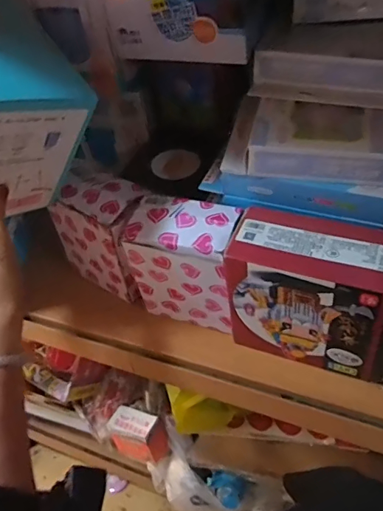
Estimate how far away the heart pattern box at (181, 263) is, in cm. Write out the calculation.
Edges: (182, 198), (182, 321)
Real span ≈ 13.1 cm
Apparent span = 321 - 198 = 123 px
Focal length ≈ 460 px
Depth = focal length × real span / apparent span = 460 × 13.1 / 123 = 49.0 cm
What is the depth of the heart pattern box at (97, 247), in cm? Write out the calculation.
Edges: (105, 173), (105, 290)
Real span ≈ 13.9 cm
Apparent span = 290 - 173 = 117 px
Depth = focal length × real span / apparent span = 460 × 13.9 / 117 = 54.6 cm
